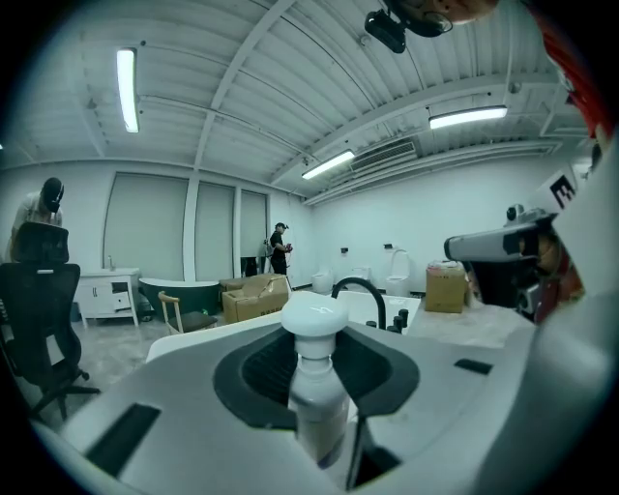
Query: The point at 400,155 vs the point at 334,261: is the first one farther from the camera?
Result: No.
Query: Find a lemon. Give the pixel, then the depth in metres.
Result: Not in view.
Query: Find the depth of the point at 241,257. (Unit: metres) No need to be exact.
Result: 3.1
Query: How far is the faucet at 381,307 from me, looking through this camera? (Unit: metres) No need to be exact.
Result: 0.4
